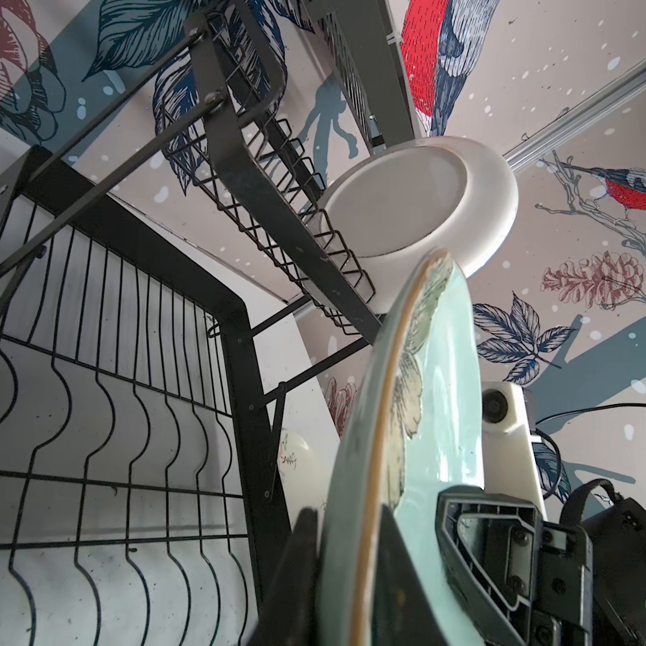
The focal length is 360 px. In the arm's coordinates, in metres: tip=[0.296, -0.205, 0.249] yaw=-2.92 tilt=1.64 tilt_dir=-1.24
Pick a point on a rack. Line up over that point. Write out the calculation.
Rack: pixel (73, 344)
Where the gripper would land: left of the image
Offset right in the image ~ -0.089 m, after correcting for the viewing angle (in raw pixels, the point is right of the landing spot)
Offset up in the image ~ 0.216 m
Image right, in the arm's axes = (cos(yaw), sin(yaw)) = (cos(-2.92), sin(-2.92)) = (-0.976, -0.220)
Image up, in the arm's axes = (-sin(yaw), cos(yaw)) = (0.220, -0.976)
Move = offset right * image right + offset up * image up = -0.089 * (-0.976, -0.220) + 0.216 * (0.220, -0.976) = (0.134, -0.191) m
New position = tip + move = (0.296, -0.205) + (0.134, -0.191) = (0.430, -0.396) m
Distance to move = sqrt(0.134**2 + (-0.191)**2) = 0.233 m
Lined up to begin with (within 0.02 m)? 0.233 >= 0.02, so no
